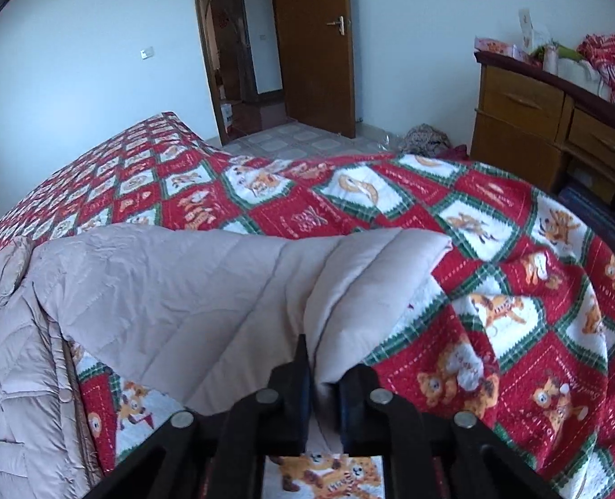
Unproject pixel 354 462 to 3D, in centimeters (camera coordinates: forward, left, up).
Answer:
(11.3, -2.4, -11.3)

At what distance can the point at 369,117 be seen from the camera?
194.7cm

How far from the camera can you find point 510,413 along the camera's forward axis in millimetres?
117

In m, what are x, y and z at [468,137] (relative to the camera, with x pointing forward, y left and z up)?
(1.327, -0.926, 0.681)

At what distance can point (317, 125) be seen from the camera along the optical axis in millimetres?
2416

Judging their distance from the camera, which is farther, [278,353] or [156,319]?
[156,319]

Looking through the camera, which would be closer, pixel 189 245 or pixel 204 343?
pixel 204 343

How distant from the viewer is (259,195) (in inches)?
12.75

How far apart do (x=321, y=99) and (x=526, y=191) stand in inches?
89.93

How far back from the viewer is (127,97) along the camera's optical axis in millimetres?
1590

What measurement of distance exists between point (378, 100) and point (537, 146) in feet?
4.742

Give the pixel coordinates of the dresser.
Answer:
[553,119]

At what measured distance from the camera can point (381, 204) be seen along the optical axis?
270 millimetres

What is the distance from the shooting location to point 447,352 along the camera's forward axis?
145mm

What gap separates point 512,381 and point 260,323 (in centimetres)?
17.3

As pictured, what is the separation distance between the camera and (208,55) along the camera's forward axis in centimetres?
177.5

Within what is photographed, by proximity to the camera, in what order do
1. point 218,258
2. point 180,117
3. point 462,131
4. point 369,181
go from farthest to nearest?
1. point 180,117
2. point 462,131
3. point 369,181
4. point 218,258

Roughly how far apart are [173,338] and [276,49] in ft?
14.817
